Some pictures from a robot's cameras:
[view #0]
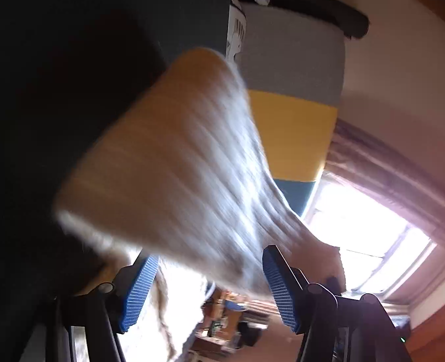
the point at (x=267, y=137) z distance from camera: 81.6 cm
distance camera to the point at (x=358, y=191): 94.3 cm
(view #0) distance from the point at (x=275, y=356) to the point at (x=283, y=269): 344.8 cm
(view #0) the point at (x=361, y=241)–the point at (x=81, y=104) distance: 181.9 cm
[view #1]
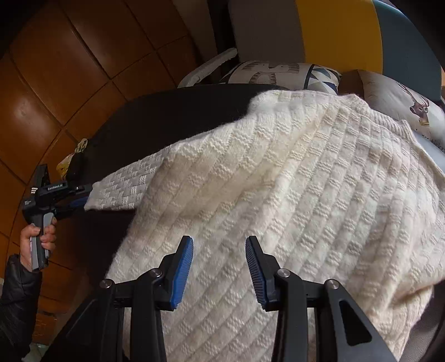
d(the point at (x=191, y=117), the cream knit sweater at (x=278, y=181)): 26.1 cm
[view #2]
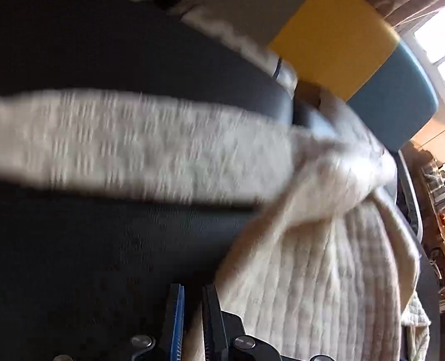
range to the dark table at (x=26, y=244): 11.9 cm
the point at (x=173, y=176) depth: 19.1 cm
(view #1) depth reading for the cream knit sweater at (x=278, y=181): 17.4 cm
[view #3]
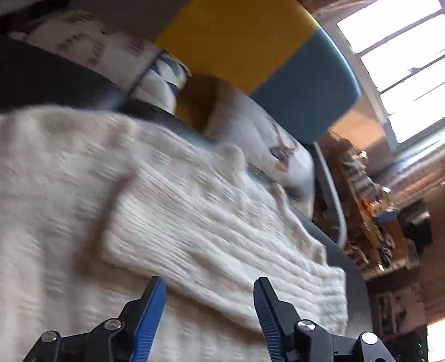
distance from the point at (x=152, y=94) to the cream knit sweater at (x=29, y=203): 41.2 cm
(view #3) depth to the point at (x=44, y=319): 7.1 cm
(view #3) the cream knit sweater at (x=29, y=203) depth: 9.7 cm
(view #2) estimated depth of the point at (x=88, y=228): 14.6 cm
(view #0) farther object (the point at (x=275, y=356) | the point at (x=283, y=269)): The point at (x=275, y=356)
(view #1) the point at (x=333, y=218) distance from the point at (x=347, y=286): 6.9 cm
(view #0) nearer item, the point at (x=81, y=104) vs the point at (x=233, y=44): The point at (x=81, y=104)
